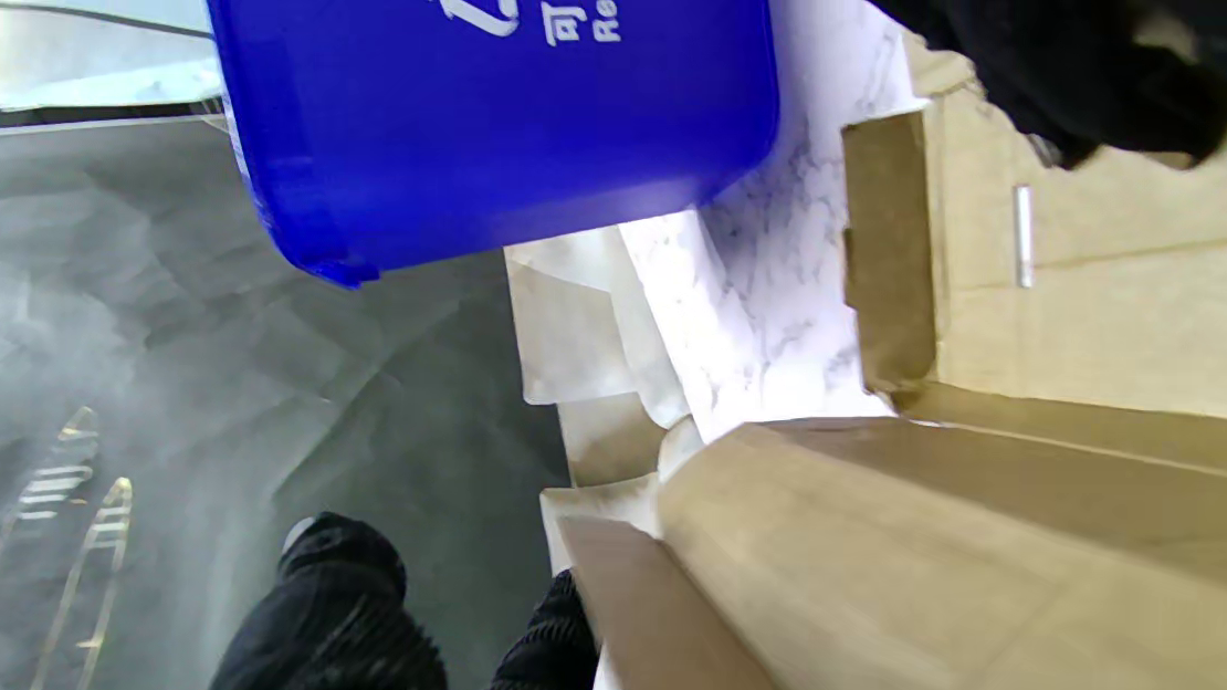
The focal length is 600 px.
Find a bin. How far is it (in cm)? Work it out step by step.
Position in the image: (457, 127)
Edges: (234, 142), (771, 142)
Size in the image = 771 − 234 = 537 px
True size ≈ 24.7 cm
Distance = focal length × true size / size in the image = 600 × 24.7 / 537 = 27.6 cm
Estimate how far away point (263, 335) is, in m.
0.768
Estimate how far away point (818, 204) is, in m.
0.286
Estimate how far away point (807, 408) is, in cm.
33.5
